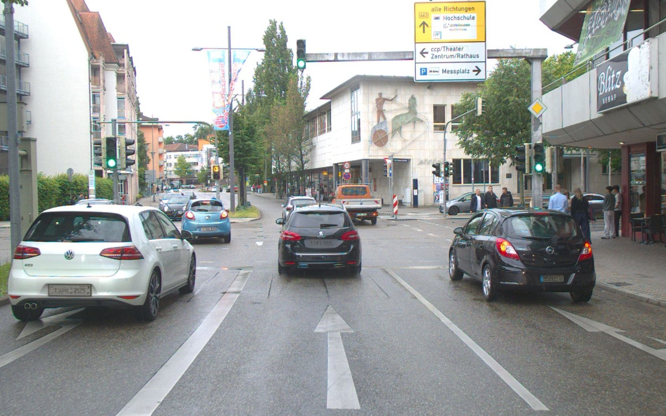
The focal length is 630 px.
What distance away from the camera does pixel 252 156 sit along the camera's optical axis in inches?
1725

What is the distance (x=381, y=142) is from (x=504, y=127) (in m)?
14.7

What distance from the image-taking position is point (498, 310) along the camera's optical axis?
9397 millimetres

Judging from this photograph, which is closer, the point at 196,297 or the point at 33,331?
the point at 33,331

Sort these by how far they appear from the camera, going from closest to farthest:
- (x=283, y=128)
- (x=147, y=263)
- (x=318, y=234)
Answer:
1. (x=147, y=263)
2. (x=318, y=234)
3. (x=283, y=128)

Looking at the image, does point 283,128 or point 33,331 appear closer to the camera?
point 33,331

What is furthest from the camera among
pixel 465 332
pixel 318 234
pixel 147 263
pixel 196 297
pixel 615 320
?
pixel 318 234

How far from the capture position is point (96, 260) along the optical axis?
766 cm

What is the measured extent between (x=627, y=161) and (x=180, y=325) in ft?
59.1

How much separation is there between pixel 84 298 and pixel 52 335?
0.51 m

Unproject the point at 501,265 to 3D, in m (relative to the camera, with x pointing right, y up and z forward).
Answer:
(2.57, -0.84, 9.63)

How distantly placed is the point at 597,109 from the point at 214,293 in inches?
416

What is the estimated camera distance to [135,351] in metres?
7.73

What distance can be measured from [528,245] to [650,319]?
1.90 meters

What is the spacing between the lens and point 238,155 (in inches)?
1700

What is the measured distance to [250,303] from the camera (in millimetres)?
9879

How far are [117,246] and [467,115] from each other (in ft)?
103

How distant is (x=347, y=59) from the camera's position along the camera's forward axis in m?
18.5

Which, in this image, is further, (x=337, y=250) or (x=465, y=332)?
(x=337, y=250)

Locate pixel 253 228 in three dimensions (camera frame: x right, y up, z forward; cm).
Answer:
(-372, -93, 2994)

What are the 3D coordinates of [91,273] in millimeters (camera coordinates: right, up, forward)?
(-2885, -745, 7673)

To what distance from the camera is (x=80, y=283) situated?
7.60 m

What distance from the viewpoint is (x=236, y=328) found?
7888 millimetres
